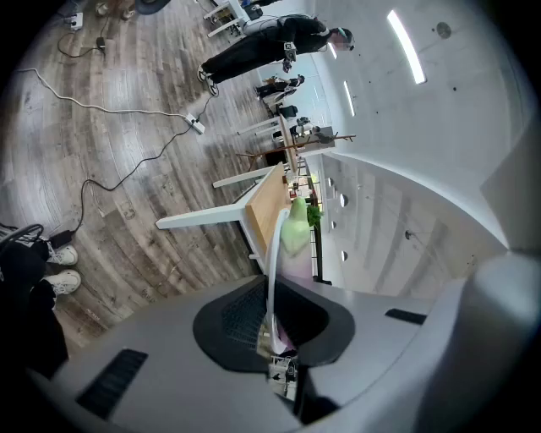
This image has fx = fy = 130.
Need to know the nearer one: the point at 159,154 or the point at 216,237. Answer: The point at 159,154
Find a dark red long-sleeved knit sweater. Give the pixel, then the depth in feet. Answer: No dark red long-sleeved knit sweater visible
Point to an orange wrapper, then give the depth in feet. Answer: No orange wrapper in view
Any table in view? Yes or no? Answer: Yes
